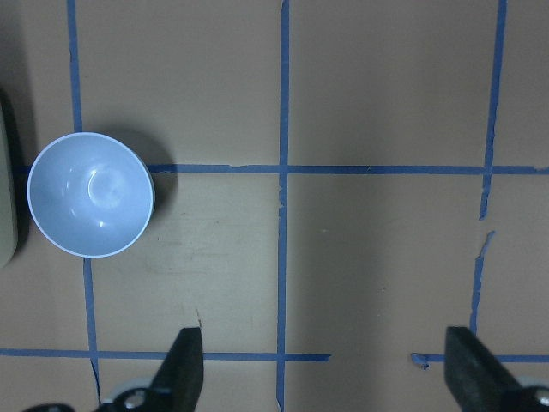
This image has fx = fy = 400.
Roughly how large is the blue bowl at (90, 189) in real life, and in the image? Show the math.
True size ~ 13.4 cm
Edges: (36, 159), (143, 230)
Size in pixels = sqrt((143 - 36)**2 + (230 - 159)**2) = 128 px
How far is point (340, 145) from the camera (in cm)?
46.6
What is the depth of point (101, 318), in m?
0.507
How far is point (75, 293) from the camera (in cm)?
50.2
